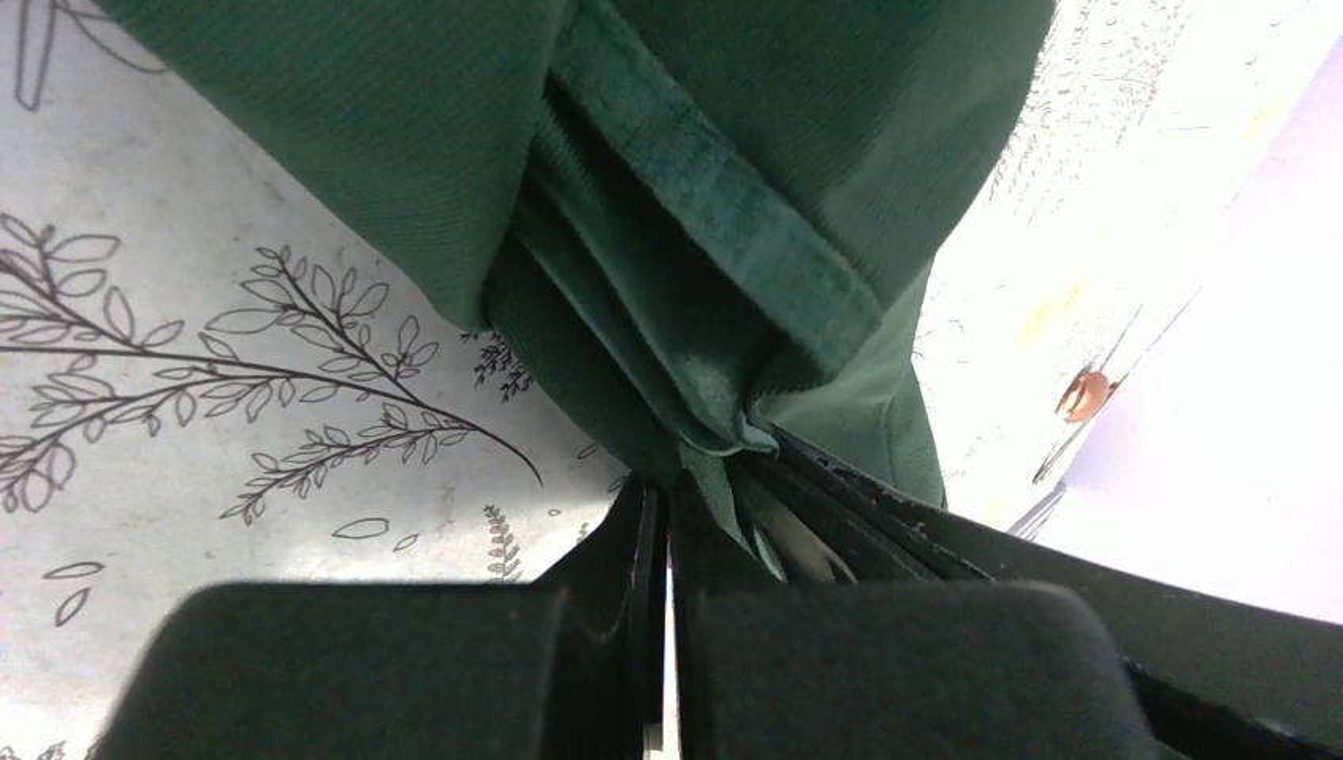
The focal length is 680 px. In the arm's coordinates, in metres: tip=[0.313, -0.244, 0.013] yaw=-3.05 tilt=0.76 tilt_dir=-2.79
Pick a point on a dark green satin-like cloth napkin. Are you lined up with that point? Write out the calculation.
Dark green satin-like cloth napkin: pixel (659, 181)
Spot straight below the gripper: (654, 464)
Error right in the picture: about -0.017 m
Error up in the picture: about 0.077 m
Picture right, in the arm's axes = (cos(yaw), sin(yaw)) = (cos(-3.05), sin(-3.05)) = (-0.996, -0.091)
Picture up, in the arm's axes = (-sin(yaw), cos(yaw)) = (0.091, -0.996)
Move = error right * picture right + error up * picture up = -0.017 * (-0.996, -0.091) + 0.077 * (0.091, -0.996) = (0.024, -0.075) m
Goal = tip + move = (0.313, -0.244) + (0.024, -0.075) = (0.337, -0.319) m
Length of the move = sqrt(0.024^2 + (-0.075)^2) = 0.079 m
Lined up (within 0.02 m)? 0.079 >= 0.02, so no
